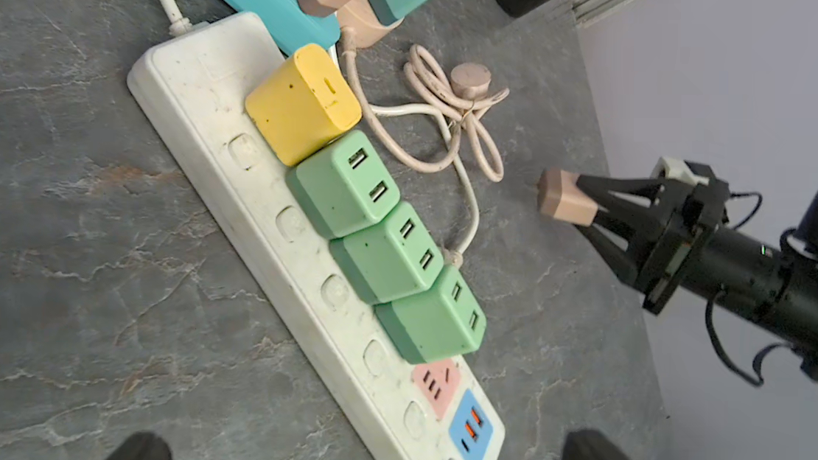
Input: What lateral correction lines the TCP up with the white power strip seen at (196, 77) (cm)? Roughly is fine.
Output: Probably 8 cm to the left.
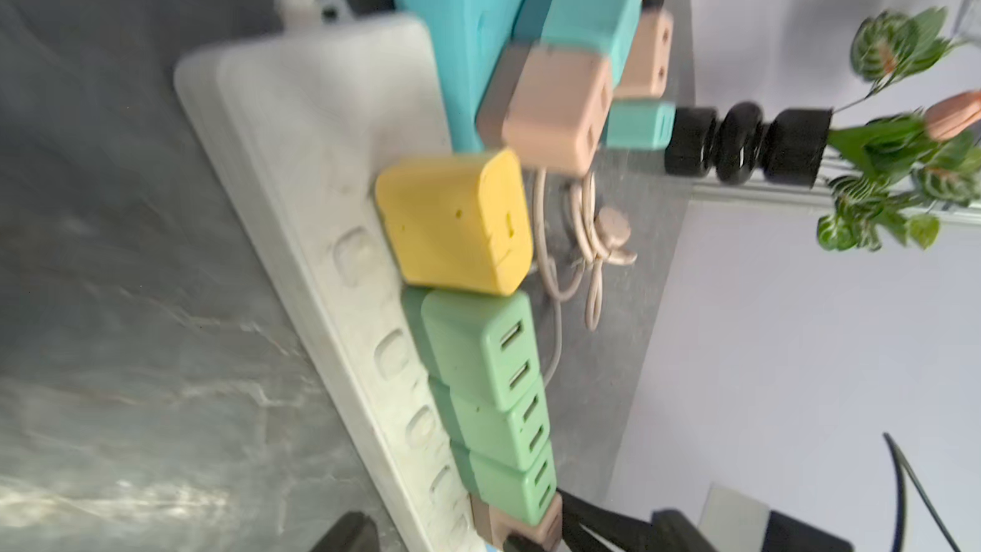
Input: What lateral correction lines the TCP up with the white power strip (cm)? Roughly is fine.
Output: Probably 5 cm to the left.
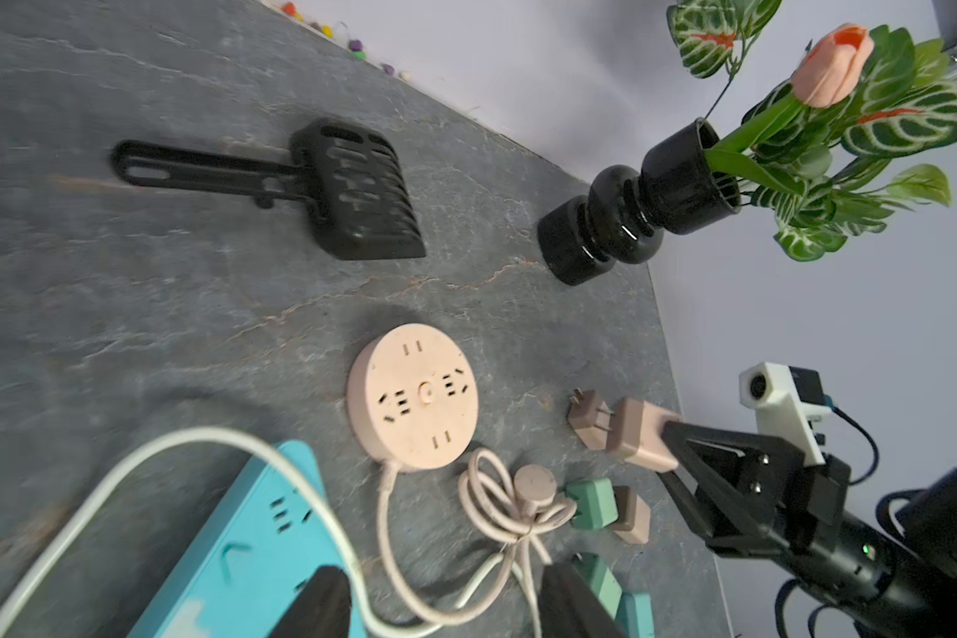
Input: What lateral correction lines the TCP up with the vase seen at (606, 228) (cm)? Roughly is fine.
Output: Probably 18 cm to the right.
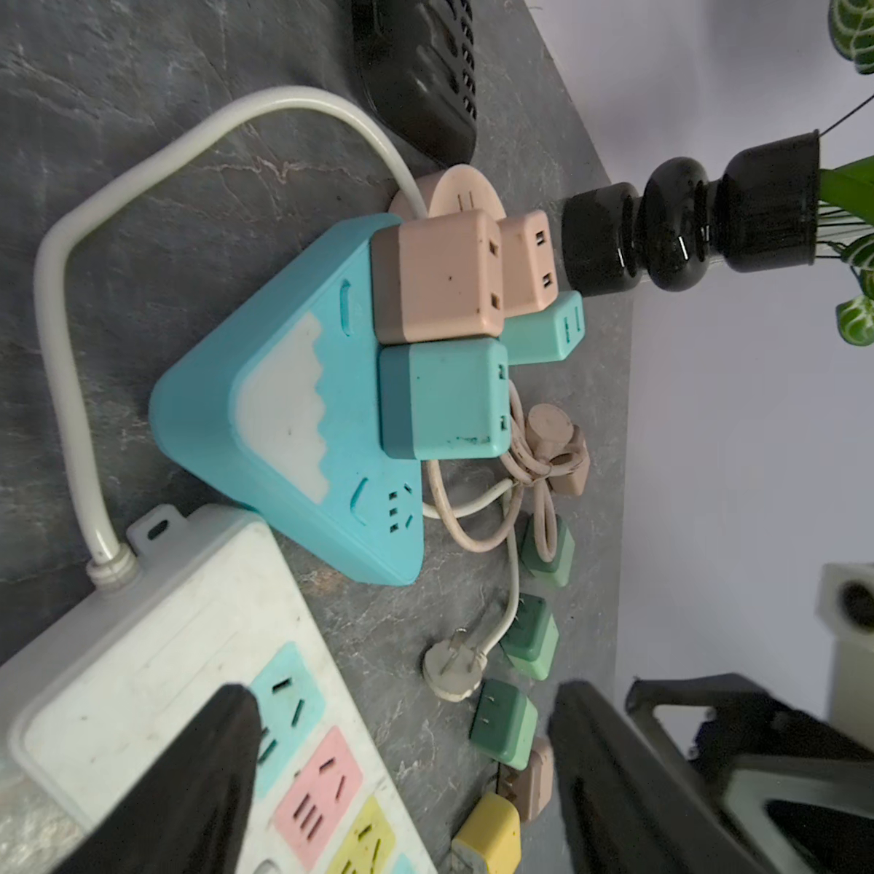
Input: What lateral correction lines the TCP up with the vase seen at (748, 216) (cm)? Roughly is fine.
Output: Probably 27 cm to the right.
